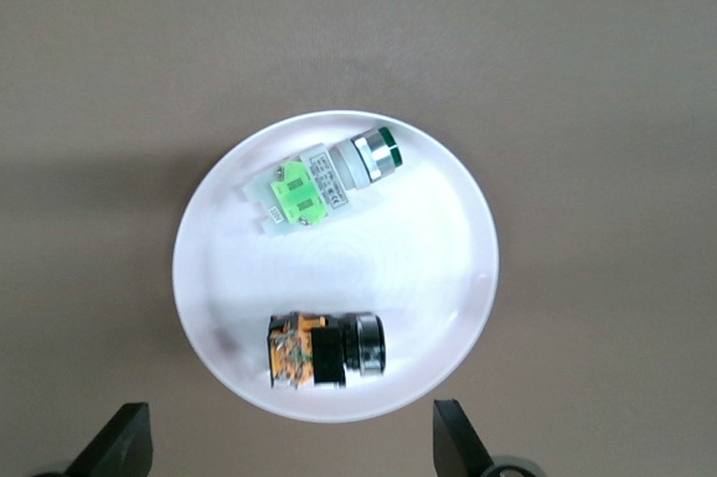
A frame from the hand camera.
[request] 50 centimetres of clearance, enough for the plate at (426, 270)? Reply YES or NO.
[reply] YES
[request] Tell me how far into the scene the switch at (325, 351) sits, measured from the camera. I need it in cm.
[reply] ~26.9 centimetres
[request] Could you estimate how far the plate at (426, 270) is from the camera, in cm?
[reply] ~29.3 centimetres
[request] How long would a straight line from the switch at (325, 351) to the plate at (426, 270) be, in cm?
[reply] ~7.9 centimetres
